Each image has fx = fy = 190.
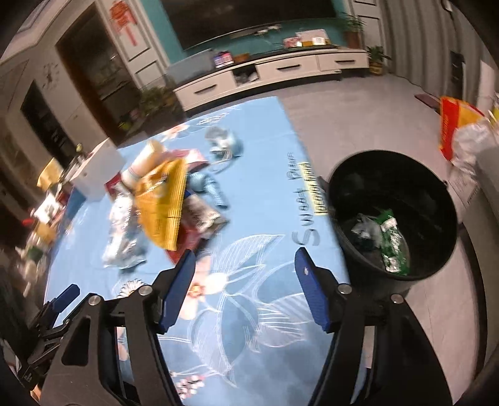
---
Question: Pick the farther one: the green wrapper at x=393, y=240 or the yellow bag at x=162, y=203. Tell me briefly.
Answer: The green wrapper, I'd say.

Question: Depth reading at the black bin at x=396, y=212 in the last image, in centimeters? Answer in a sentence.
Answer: That's 31.6 cm.

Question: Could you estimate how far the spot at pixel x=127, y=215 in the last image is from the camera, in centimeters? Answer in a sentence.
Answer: The depth is 28.8 cm.

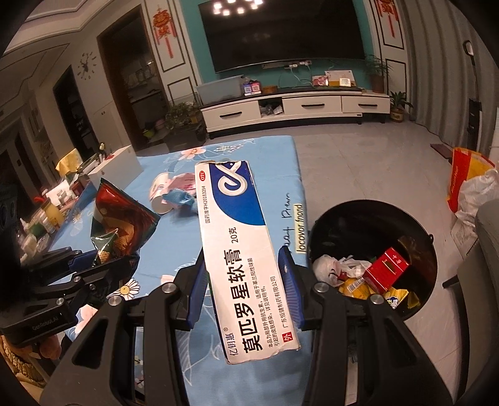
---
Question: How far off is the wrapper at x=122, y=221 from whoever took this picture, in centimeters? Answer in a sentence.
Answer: I'd say 12.6 cm.

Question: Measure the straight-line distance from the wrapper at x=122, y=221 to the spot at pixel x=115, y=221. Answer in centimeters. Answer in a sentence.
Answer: My estimate is 0.6 cm.

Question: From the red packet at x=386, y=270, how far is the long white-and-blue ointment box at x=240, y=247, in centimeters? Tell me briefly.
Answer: Roughly 30.3 cm.

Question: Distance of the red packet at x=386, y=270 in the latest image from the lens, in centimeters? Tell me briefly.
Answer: 25.4 cm or so.

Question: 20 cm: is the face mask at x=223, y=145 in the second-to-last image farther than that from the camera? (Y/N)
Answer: Y

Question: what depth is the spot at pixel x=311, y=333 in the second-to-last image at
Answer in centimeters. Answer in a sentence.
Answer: It's 15.6 cm away.

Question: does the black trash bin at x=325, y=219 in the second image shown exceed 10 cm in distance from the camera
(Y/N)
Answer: Y

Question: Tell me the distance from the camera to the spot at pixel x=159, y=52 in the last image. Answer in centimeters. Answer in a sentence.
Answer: It's roughly 160.4 cm from the lens.

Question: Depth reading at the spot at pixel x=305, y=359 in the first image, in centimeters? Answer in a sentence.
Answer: The depth is 13.9 cm.

